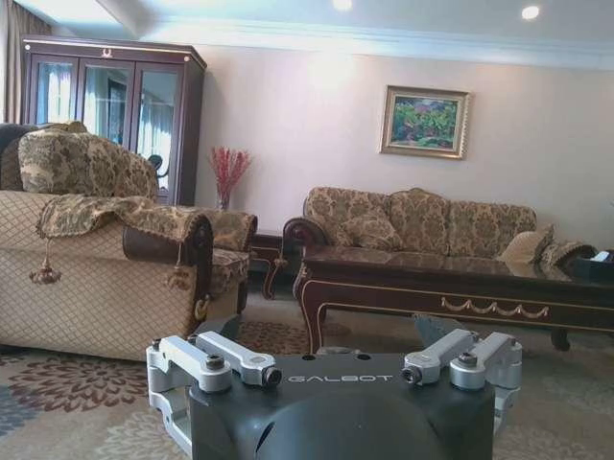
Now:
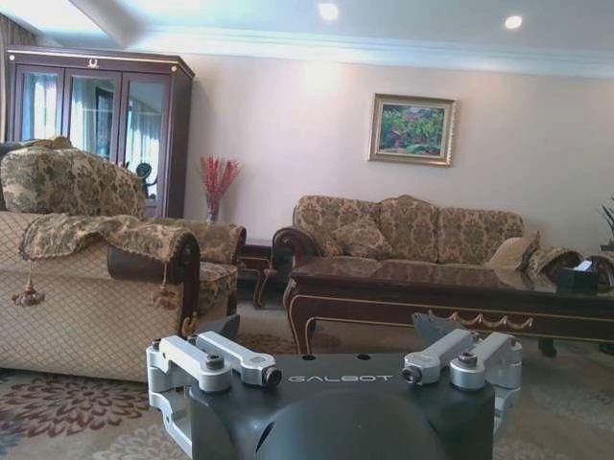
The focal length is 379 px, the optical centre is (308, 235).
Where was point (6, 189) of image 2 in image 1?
[23, 169]
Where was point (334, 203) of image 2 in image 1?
[345, 195]
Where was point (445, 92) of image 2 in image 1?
[459, 84]
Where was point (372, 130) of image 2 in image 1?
[384, 123]
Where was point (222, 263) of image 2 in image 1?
[233, 250]
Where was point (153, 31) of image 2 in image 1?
[167, 21]
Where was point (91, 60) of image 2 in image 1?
[105, 50]
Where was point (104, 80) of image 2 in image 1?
[117, 71]
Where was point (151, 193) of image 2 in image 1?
[161, 185]
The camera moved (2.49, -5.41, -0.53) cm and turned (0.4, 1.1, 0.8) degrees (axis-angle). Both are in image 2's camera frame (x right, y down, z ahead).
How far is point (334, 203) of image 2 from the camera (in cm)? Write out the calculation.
Same point in image 1: (345, 195)
Lens distortion: small
With the camera's turn undone = (345, 195) rotated by (-0.4, -1.1, -0.8) degrees = (337, 197)
Parallax in y = 197 − 203 = -6 px, too small to triangulate
Depth by eye ≈ 341.1 cm
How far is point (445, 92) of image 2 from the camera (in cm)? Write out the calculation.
Same point in image 1: (459, 84)
Lens distortion: small
With the camera's turn undone = (459, 84) rotated by (-0.4, -1.1, -0.8) degrees = (448, 86)
Parallax in y = 86 − 92 = -6 px, too small to triangulate
Depth by eye ≈ 361.8 cm
